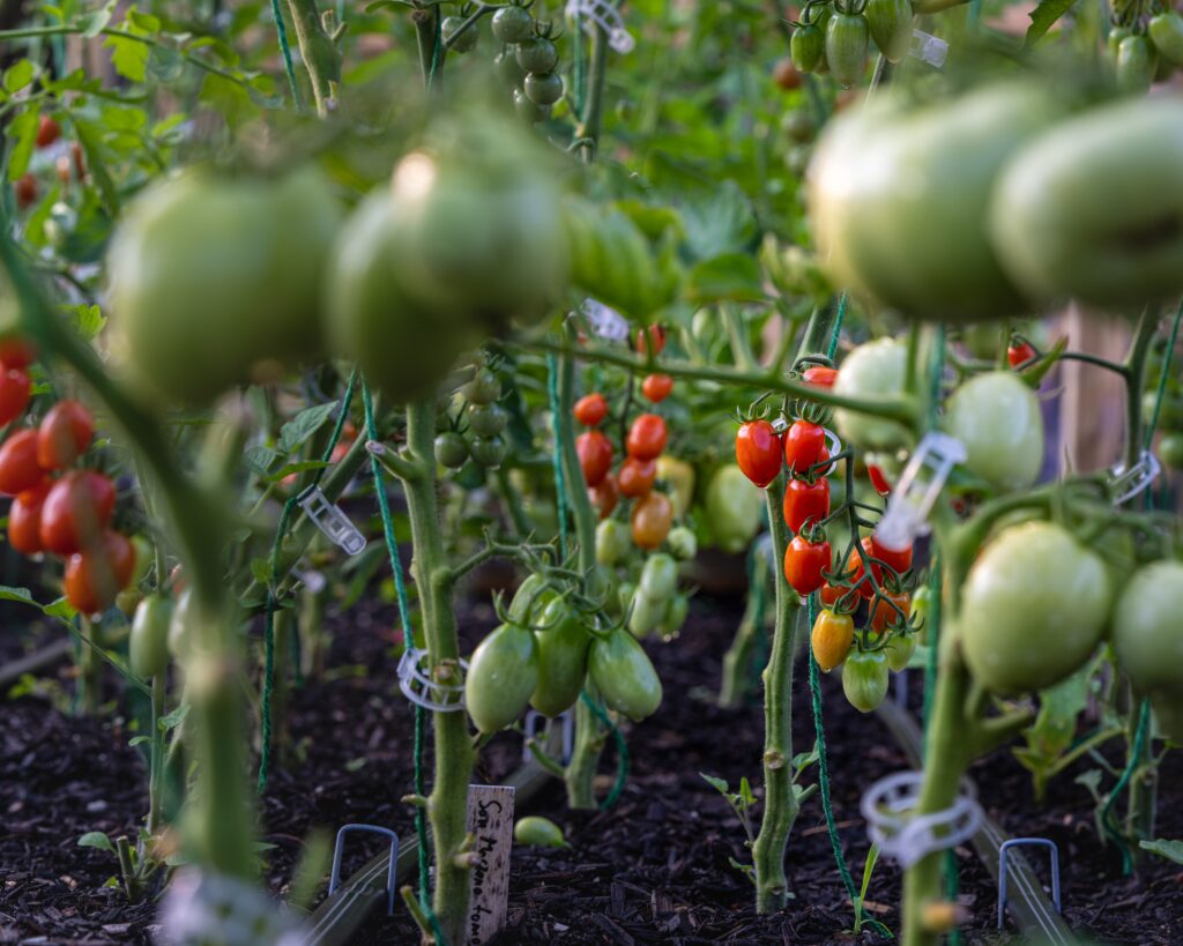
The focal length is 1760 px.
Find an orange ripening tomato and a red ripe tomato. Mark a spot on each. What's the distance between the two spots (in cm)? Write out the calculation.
Orange ripening tomato: pixel (99, 574), depth ≈ 65.5 cm
Red ripe tomato: pixel (76, 511), depth ≈ 63.6 cm
Gap across the image ≈ 2.4 cm
Depth gap = 65.5 - 63.6 = 1.9 cm
Distance = √(gap across the image² + depth gap²) = √(2.4² + 1.9²) = 3.1 cm
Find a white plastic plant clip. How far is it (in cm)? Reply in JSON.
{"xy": [919, 490], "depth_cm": 57.7}
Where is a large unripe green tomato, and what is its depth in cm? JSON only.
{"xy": [922, 200], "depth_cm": 50.1}
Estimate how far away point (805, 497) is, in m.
0.84
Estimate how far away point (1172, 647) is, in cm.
53.7
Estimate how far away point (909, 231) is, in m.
0.50
